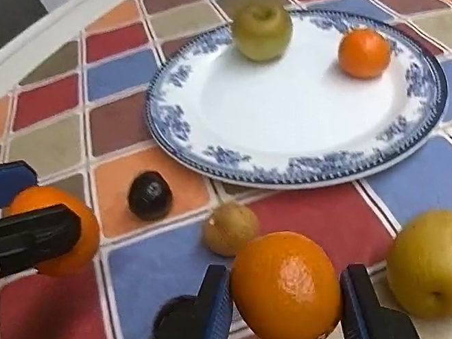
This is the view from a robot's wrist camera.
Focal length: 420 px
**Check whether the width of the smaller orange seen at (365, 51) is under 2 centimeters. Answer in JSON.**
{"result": false}

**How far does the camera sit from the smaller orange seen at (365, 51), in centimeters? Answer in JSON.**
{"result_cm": 29.2}

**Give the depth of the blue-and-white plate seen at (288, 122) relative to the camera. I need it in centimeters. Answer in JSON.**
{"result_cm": 27.8}

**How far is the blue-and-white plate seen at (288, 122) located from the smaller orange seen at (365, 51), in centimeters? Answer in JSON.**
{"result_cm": 7.8}

